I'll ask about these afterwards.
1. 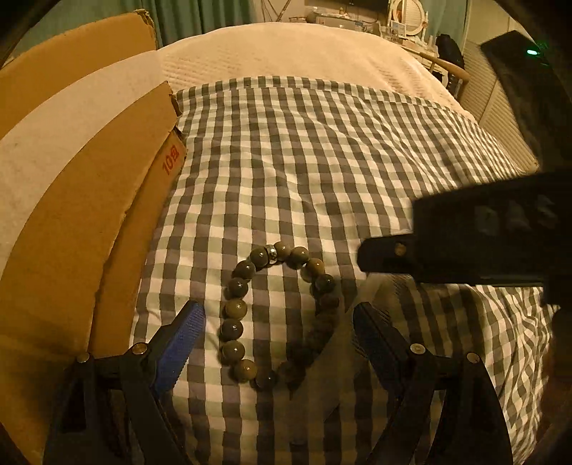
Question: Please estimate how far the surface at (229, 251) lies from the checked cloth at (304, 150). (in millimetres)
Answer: 108 mm

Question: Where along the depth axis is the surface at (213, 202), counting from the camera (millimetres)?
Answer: 146 mm

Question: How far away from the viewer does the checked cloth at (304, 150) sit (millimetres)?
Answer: 174 mm

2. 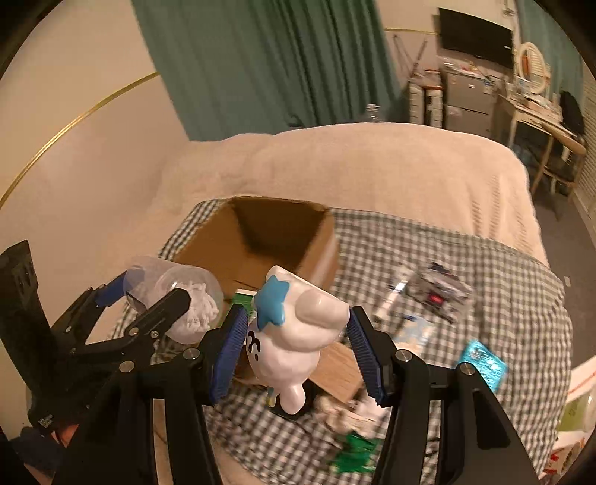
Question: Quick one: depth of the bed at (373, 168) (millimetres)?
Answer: 538 mm

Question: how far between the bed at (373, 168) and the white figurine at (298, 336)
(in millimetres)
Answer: 537 mm

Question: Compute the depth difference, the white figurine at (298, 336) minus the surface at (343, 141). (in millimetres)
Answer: -516 mm

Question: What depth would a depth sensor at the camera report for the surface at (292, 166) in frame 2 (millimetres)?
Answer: 627 mm

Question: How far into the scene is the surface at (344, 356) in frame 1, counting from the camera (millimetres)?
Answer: 102 mm

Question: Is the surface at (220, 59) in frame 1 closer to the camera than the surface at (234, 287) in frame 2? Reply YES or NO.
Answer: YES

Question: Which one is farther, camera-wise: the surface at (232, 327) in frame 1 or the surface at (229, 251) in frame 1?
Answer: The surface at (229, 251) in frame 1

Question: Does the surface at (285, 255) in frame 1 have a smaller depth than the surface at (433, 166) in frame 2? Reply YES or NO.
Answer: YES

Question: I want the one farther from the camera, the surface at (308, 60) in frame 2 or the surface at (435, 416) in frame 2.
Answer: The surface at (308, 60) in frame 2

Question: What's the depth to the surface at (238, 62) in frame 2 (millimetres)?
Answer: 1164 mm

